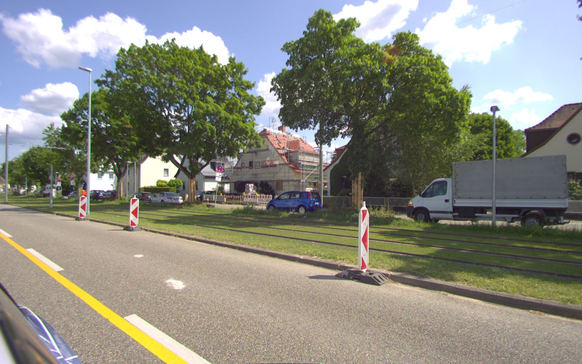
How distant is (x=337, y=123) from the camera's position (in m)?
18.8

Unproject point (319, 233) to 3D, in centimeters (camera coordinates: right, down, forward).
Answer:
(121, 184, 1096)

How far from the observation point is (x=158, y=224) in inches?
544

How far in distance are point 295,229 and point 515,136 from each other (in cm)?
4238

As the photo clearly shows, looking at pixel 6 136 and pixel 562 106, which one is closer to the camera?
pixel 562 106

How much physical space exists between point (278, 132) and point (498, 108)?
113 feet

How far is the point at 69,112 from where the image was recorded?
116ft

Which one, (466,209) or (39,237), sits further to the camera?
(466,209)

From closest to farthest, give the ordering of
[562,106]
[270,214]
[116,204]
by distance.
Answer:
[270,214] < [562,106] < [116,204]

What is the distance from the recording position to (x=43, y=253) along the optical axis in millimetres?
6846

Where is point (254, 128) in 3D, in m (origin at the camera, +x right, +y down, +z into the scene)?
(-3.10, -4.84, 28.88)

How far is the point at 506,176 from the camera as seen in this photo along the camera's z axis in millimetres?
12065

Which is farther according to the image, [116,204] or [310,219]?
[116,204]

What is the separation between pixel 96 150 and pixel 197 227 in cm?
3195

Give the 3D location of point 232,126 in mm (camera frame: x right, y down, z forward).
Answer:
(-4620, -4543, 25864)

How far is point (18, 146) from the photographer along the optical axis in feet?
135

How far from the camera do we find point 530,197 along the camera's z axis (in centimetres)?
1152

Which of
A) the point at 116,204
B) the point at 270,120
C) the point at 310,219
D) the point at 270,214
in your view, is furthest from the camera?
the point at 270,120

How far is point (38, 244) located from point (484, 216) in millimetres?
15726

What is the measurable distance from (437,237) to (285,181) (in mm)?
28476

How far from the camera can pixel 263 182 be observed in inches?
1552

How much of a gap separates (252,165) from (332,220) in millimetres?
26693

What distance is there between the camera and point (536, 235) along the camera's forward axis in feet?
32.7
